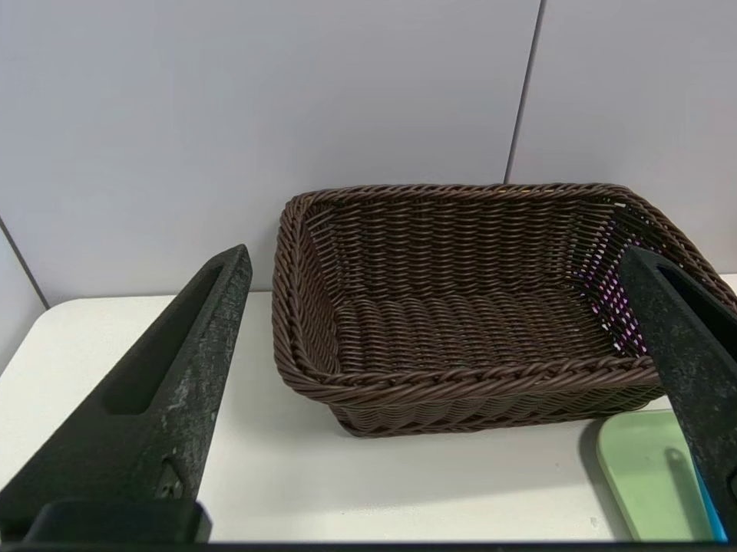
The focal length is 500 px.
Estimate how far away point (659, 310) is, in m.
0.10
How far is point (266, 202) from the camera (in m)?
0.41
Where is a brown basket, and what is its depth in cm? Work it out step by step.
Pixel: (454, 324)
Edge pixels: (508, 186), (520, 424)
Apparent size = sqrt((520 - 508)^2 + (424 - 186)^2) = 238 px
Actual size: about 18.8 cm
Depth = focal length * actual size / apparent size = 500 * 18.8 / 238 = 39.5 cm
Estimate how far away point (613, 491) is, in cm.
31.9
